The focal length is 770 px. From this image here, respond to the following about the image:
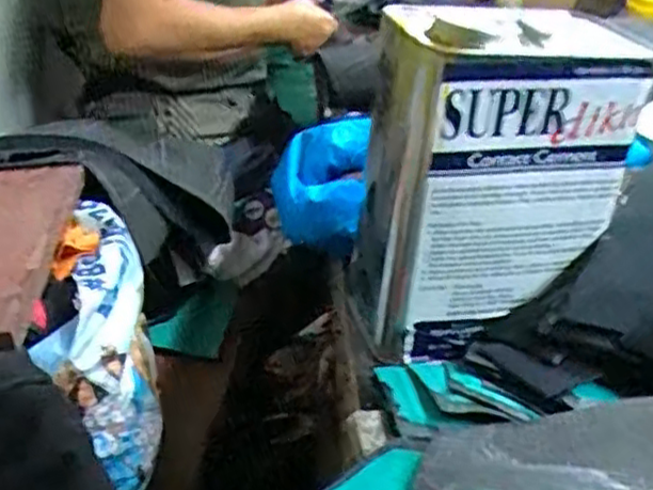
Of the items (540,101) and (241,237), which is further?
(241,237)

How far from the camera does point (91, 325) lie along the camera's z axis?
2.113 feet

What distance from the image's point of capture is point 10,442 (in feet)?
1.667

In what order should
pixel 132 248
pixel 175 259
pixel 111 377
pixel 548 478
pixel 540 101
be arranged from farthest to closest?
pixel 175 259, pixel 132 248, pixel 111 377, pixel 540 101, pixel 548 478

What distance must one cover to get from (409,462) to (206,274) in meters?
0.582

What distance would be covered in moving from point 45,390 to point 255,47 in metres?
0.764

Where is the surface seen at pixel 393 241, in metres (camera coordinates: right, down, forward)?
(0.045, -0.002, 0.523)

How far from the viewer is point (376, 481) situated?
16.67 inches

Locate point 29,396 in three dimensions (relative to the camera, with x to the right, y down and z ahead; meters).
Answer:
(-0.209, 0.107, 0.533)

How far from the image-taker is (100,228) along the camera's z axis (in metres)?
0.731

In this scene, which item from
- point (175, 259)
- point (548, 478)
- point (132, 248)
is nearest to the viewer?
point (548, 478)

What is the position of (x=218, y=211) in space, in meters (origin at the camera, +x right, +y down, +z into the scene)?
(-0.132, -0.040, 0.934)

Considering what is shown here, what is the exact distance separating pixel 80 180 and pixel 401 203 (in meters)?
0.420

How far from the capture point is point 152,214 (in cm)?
86.4

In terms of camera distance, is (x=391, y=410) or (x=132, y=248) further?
(x=132, y=248)

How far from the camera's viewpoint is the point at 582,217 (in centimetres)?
52.5

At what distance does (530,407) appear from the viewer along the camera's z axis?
1.515ft

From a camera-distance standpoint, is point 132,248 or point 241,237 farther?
point 241,237

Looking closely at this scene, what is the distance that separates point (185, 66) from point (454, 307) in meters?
0.733

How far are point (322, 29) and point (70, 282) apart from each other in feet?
2.439

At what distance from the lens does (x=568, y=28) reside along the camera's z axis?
0.524 meters

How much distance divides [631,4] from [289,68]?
62.1cm

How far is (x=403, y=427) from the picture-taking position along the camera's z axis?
1.510ft
